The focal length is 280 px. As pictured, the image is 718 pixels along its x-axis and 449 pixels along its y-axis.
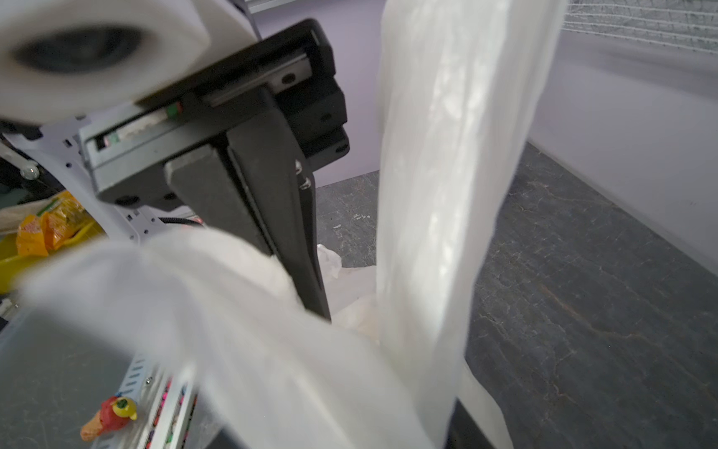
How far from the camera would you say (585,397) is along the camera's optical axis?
0.316 m

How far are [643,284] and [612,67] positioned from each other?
1.076ft

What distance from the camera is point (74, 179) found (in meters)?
0.301

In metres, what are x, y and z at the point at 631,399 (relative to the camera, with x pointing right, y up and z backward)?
(0.279, -0.168, -0.307)

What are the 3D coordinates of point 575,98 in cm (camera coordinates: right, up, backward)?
(41.3, 22.7, -54.4)

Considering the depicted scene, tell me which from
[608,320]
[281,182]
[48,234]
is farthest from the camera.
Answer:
[48,234]

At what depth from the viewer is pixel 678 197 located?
0.422m

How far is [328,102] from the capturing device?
12.4cm

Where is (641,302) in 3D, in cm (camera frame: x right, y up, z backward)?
(35.5, -9.1, -37.2)

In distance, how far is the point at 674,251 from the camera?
0.410m

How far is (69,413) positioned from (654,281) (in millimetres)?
852

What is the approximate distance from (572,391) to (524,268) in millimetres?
160

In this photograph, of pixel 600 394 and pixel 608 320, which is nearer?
pixel 600 394

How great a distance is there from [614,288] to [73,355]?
34.54 inches

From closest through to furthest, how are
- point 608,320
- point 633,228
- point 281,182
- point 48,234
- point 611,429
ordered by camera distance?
point 281,182 < point 611,429 < point 608,320 < point 633,228 < point 48,234

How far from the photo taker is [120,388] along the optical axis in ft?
1.434

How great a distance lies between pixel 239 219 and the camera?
0.101 m

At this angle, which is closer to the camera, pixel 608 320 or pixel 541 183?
pixel 608 320

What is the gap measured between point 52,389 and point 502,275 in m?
0.748

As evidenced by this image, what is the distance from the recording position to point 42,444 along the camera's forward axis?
0.399 m

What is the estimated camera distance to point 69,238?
0.632 meters

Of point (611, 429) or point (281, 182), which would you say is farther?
point (611, 429)
